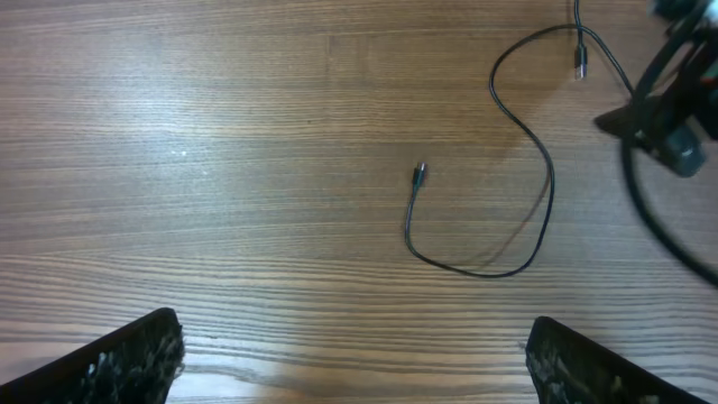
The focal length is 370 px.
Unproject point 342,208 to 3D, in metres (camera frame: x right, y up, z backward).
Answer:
(-0.017, -0.005, -0.367)

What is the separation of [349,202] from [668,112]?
0.838 ft

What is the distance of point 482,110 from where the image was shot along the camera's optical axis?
36.2 centimetres

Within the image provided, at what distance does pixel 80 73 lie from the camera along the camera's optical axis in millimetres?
354

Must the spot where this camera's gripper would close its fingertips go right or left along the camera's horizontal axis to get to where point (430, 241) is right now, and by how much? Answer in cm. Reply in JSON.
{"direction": "right", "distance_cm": 7.3}

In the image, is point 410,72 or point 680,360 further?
point 680,360

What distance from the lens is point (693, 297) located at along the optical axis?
1.246 ft

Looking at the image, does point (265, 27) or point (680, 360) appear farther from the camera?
point (680, 360)

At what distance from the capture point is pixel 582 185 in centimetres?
36.9

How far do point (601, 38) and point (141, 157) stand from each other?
47.3 cm

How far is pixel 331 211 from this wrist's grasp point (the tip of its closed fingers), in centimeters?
27.5

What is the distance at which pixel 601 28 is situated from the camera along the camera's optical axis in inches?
14.08

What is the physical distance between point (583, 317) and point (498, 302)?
0.093 m

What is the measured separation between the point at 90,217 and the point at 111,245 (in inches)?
1.38

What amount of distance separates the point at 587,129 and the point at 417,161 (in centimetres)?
17.5

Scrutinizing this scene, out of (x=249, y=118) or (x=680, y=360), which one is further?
(x=680, y=360)

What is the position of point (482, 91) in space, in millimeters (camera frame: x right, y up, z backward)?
(122, 111, -360)

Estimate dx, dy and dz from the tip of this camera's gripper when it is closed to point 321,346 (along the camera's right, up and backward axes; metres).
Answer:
(-0.039, -0.115, -0.283)

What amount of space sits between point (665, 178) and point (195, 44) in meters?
0.493

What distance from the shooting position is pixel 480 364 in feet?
1.254

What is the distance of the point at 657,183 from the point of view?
370 mm

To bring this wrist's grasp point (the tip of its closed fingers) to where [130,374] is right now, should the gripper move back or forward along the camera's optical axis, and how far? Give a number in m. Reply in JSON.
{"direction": "back", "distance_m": 0.020}

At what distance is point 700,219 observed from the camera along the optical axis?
0.374 m

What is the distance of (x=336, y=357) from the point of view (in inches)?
14.94

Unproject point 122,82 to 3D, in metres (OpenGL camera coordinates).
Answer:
(-0.233, 0.119, -0.355)
